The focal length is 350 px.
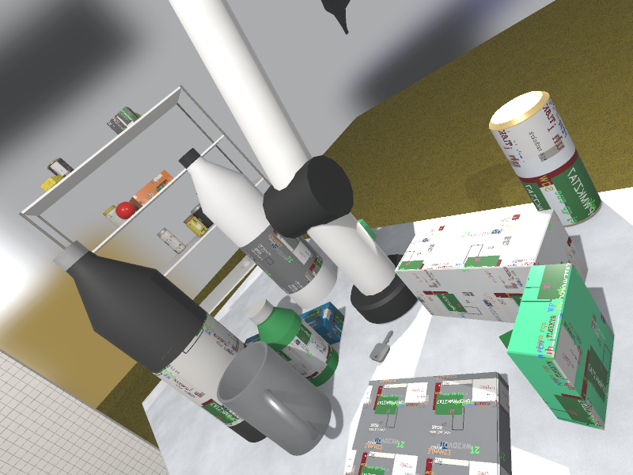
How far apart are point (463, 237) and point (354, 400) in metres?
0.207

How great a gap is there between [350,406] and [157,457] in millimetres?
1815

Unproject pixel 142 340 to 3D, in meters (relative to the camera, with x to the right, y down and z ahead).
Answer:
(-0.181, 0.108, 0.365)

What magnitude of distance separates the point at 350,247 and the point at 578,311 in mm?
225

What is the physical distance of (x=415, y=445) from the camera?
0.278m

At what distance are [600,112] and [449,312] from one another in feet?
6.820

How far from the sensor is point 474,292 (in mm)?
319

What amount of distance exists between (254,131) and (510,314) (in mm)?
309

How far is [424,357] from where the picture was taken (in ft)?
1.180

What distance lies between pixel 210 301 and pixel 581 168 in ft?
5.848

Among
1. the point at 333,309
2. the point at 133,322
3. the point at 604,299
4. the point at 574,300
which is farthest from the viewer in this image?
the point at 333,309

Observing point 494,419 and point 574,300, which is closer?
point 574,300

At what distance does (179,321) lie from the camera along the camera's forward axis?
0.383 m

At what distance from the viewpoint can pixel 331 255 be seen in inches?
16.47

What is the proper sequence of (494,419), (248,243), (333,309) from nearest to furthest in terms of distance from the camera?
(494,419)
(333,309)
(248,243)

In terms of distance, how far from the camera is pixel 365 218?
2793mm

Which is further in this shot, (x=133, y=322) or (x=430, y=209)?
(x=430, y=209)

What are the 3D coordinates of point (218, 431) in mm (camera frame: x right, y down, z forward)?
(-142, 281, 509)

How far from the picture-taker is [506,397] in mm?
274

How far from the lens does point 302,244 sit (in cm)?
57.4

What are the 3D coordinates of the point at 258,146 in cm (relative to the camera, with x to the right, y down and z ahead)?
(-6.4, -9.9, 38.3)

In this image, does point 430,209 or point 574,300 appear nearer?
point 574,300

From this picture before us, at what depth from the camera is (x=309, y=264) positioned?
0.572m
